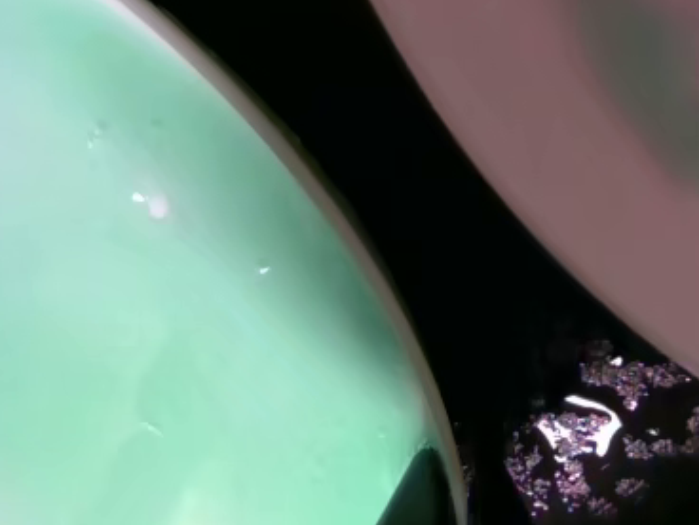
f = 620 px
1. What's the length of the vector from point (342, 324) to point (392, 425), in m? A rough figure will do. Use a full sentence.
The direct distance between point (342, 324) and point (392, 425) works out to 0.02 m.
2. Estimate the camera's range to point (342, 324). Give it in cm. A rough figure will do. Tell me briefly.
The depth of point (342, 324) is 9 cm.
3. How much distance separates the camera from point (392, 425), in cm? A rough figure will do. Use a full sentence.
From the viewpoint of this photo, point (392, 425) is 10 cm away.
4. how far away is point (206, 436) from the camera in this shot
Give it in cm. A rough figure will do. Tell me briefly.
The depth of point (206, 436) is 11 cm.
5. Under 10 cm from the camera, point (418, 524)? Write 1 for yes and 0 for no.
1
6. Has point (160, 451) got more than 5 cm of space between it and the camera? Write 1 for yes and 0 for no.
1
